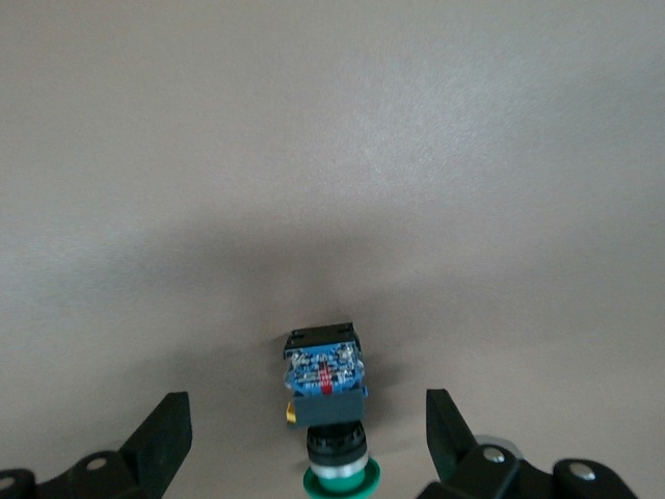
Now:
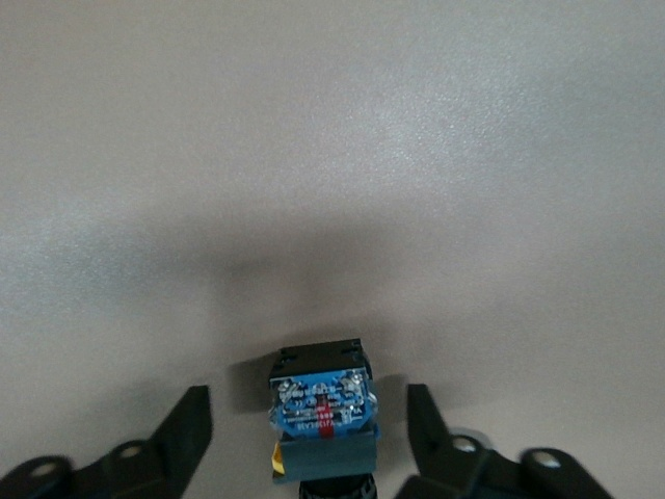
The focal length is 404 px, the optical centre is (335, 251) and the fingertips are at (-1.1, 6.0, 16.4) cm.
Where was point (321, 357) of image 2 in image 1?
[322, 335]
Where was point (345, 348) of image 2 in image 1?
[341, 329]
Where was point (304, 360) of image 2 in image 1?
[310, 337]
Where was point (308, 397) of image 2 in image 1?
[313, 364]
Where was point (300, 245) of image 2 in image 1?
[307, 251]
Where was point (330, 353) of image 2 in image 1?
[329, 333]
